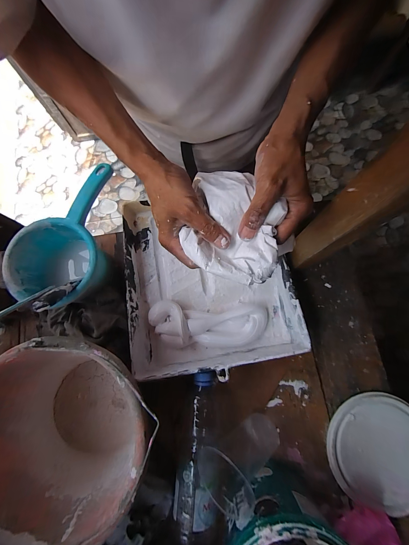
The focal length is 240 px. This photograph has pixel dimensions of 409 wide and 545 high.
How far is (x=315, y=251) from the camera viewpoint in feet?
1.119

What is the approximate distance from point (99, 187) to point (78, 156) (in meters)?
1.308

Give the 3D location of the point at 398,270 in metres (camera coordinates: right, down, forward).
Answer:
(1.085, -0.011, 1.319)

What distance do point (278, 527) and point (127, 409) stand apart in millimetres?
284

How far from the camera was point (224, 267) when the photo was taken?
245 millimetres

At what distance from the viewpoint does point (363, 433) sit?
40.5cm

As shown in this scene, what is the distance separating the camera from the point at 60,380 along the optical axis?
431 mm

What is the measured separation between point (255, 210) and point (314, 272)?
0.309 meters

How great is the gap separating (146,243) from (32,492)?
0.423m

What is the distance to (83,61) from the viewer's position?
0.256m

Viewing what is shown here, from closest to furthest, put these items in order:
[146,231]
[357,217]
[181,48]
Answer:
[181,48]
[357,217]
[146,231]

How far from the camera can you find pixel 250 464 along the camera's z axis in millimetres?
371

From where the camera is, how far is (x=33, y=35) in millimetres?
234

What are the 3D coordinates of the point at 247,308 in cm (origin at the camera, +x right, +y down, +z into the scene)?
(8.3, 6.8, 45.0)

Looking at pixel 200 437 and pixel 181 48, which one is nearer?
pixel 181 48

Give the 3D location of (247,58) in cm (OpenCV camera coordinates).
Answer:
(4.3, -21.1, 23.3)

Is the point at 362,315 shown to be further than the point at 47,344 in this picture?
Yes

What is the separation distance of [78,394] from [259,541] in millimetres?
350

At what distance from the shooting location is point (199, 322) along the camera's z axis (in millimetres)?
437

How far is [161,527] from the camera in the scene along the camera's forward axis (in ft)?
1.174

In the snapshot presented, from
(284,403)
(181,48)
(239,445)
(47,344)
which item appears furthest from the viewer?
(284,403)

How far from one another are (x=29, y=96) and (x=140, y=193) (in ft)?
3.593

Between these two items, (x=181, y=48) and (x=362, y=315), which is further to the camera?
(x=362, y=315)
